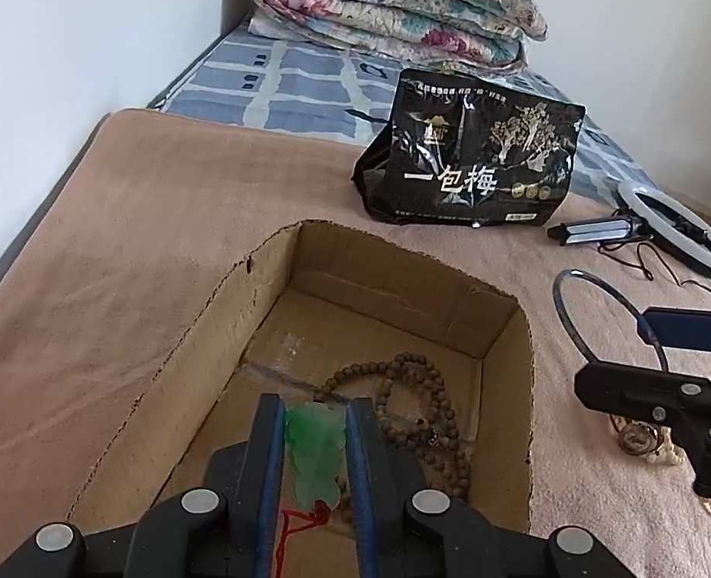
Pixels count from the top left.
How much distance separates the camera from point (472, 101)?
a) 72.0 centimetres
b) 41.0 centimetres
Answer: b
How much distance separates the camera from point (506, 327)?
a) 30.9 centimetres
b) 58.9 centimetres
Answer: a
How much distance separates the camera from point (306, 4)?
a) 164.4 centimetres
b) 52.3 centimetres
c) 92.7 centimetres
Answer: c
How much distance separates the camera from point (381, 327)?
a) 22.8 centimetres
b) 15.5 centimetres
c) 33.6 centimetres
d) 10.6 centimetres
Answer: c
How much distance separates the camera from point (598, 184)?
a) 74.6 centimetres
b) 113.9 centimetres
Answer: a
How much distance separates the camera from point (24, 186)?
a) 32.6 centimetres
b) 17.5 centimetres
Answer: a
